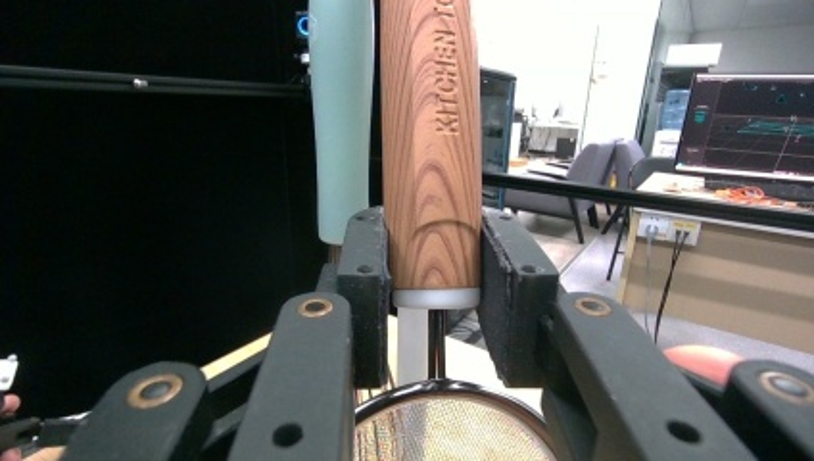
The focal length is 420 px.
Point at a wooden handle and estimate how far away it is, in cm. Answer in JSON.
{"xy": [430, 72], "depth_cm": 9.4}
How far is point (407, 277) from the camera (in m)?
0.096
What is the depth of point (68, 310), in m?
0.998
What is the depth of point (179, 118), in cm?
108.7
